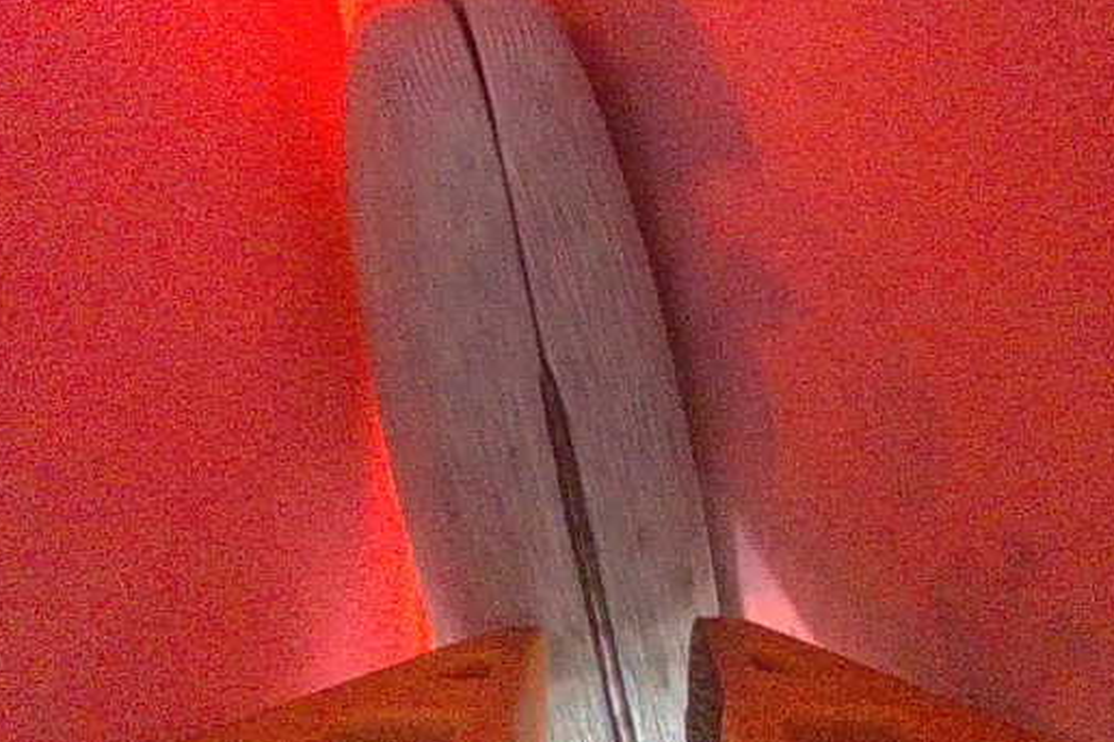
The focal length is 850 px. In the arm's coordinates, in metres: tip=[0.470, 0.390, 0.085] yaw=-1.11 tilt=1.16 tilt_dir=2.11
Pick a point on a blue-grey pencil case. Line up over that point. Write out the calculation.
Blue-grey pencil case: pixel (505, 316)
Spot straight below the gripper: (636, 677)
Gap right in the picture ≈ -0.015 m
Gap up in the picture ≈ 0.039 m
Picture right, in the arm's axes = (cos(yaw), sin(yaw)) = (cos(-1.11), sin(-1.11)) = (0.445, -0.896)
Picture up, in the arm's axes = (-sin(yaw), cos(yaw)) = (0.896, 0.445)
Move = gap right · picture right + gap up · picture up = -0.015 · (0.445, -0.896) + 0.039 · (0.896, 0.445) = (0.028, 0.031) m
Goal = tip + move = (0.470, 0.390) + (0.028, 0.031) = (0.498, 0.421) m
Distance to move = √(0.028² + 0.031²) = 0.042 m
Lined up to begin with (within 0.02 m)? 0.042 ≥ 0.02, so no
